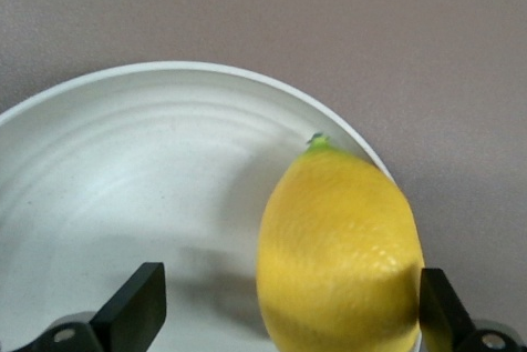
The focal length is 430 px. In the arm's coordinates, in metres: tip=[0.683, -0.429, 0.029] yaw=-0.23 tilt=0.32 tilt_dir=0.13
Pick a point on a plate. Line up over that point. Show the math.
Plate: at (93, 186)
Spot straight below the gripper: (291, 286)
Offset right in the image ≈ -0.072 m
Offset up in the image ≈ 0.040 m
Image right, in the arm's axes = (cos(yaw), sin(yaw)) = (cos(-0.23), sin(-0.23)) = (0.974, -0.228)
Image up, in the arm's axes = (-sin(yaw), cos(yaw)) = (0.228, 0.974)
Move = offset right × image right + offset up × image up = -0.072 × (0.974, -0.228) + 0.040 × (0.228, 0.974) = (-0.061, 0.055) m
Goal = tip + move = (0.683, -0.429) + (-0.061, 0.055) = (0.622, -0.374) m
Distance to move = √((-0.061)² + 0.055²) = 0.082 m
Already lined up (within 0.02 m)? 0.082 ≥ 0.02, so no
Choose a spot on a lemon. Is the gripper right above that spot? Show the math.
Lemon: at (338, 265)
Spot straight below the gripper: (291, 286)
Offset right in the image ≈ 0.007 m
Offset up in the image ≈ 0.017 m
Image right, in the arm's axes = (cos(yaw), sin(yaw)) = (cos(-0.23), sin(-0.23)) = (0.974, -0.228)
Image up, in the arm's axes = (-sin(yaw), cos(yaw)) = (0.228, 0.974)
Move = offset right × image right + offset up × image up = 0.007 × (0.974, -0.228) + 0.017 × (0.228, 0.974) = (0.011, 0.015) m
Goal = tip + move = (0.683, -0.429) + (0.011, 0.015) = (0.694, -0.414) m
Distance to move = √(0.011² + 0.015²) = 0.019 m
Lined up (within 0.02 m)? 0.019 < 0.02, so yes
